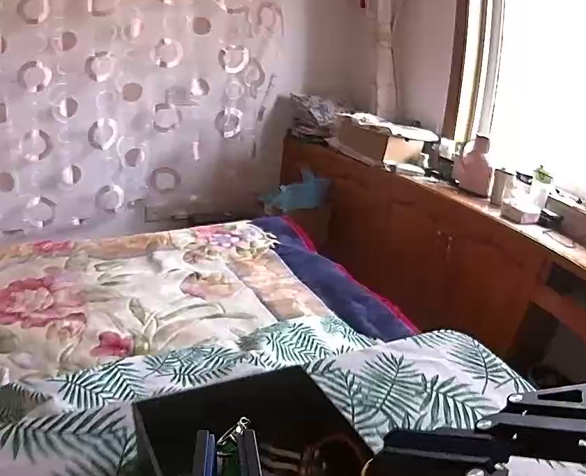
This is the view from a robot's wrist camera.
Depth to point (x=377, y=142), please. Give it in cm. 182.2
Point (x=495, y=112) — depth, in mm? 1889
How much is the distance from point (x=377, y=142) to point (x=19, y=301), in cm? 149.6
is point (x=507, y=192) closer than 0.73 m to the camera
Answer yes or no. no
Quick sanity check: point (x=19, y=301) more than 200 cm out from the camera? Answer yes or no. no
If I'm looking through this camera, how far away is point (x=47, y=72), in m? 1.578
